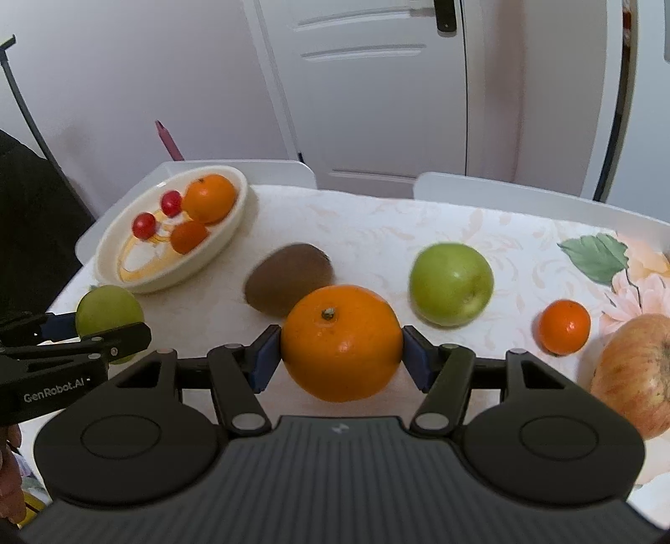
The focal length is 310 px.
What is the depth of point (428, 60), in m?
0.864
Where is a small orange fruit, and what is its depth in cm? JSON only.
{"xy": [187, 234], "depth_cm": 26.7}
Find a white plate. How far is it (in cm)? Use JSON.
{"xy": [115, 239], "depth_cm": 31.5}
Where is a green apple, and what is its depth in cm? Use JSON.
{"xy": [452, 276], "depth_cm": 16.7}
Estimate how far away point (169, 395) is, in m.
0.062
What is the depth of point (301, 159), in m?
1.444
